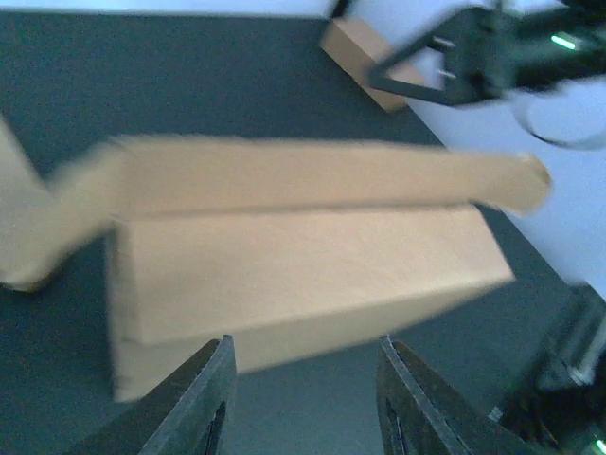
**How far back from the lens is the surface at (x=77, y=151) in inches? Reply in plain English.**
Roughly 15.1 inches from the viewpoint.

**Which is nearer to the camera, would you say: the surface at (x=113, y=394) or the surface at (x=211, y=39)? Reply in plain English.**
The surface at (x=113, y=394) is closer to the camera.

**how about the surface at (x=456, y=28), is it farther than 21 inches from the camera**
no

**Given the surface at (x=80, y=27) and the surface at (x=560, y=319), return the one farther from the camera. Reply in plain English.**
The surface at (x=560, y=319).

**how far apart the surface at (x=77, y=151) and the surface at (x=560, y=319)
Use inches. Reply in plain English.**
Best guess: 27.2 inches.

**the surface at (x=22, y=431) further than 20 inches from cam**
no

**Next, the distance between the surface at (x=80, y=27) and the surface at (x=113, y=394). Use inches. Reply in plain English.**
roughly 18.1 inches

